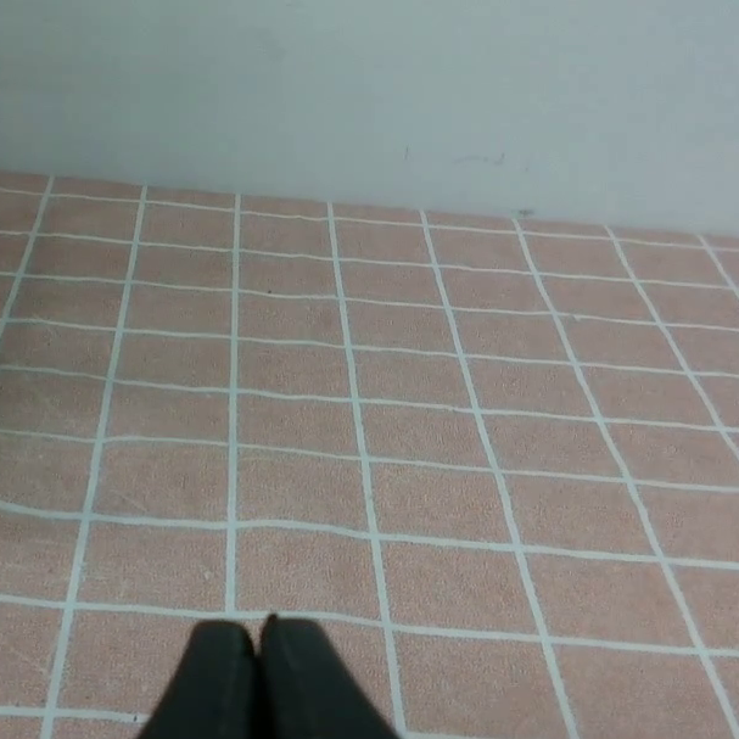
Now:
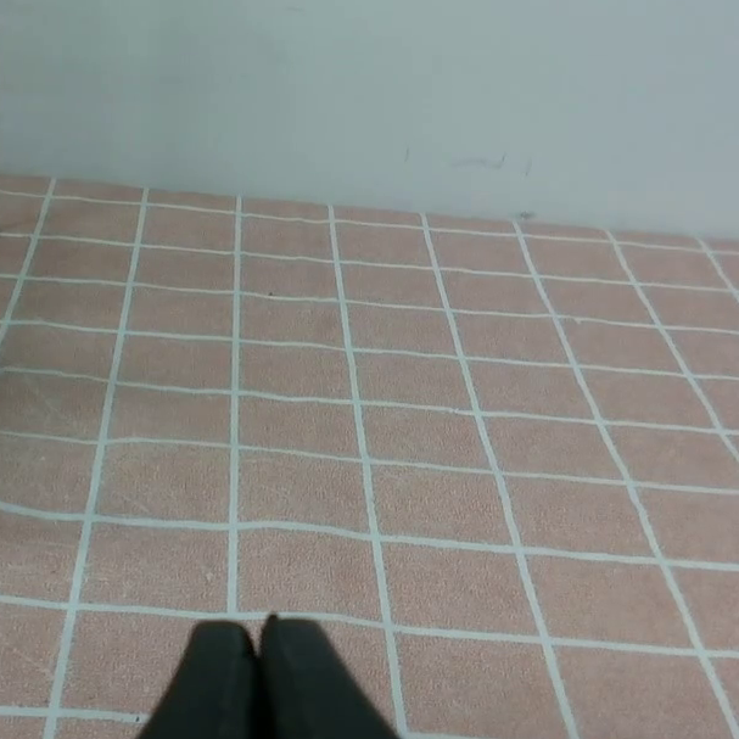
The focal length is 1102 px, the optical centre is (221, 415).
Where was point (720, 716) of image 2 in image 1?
[720, 715]
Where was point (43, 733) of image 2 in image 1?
[40, 733]
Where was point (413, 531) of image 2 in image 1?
[412, 529]
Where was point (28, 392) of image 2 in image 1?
[26, 390]
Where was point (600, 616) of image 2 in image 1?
[600, 615]
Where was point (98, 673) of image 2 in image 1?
[95, 673]
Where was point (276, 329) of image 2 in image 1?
[275, 327]
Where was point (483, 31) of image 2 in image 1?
[483, 27]
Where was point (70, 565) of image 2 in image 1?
[67, 564]
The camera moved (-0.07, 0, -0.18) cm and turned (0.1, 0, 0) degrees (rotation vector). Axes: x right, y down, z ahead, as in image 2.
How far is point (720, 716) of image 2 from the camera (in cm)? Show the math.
In image 1: (720, 715)
Lens distortion: small
With the camera's turn undone = (720, 715) rotated by (-0.1, 0, 0) degrees = (720, 717)
Parallax in y = 717 - 716 = 1 px, too small to triangulate
Estimated depth ≈ 33.6 cm
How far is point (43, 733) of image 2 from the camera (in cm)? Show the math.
In image 1: (40, 733)
Lens distortion: small
With the camera's turn undone = (40, 733) rotated by (-0.1, 0, 0) degrees = (40, 735)
Parallax in x = 40 - 43 = -3 px, too small to triangulate
Estimated depth ≈ 30.8 cm
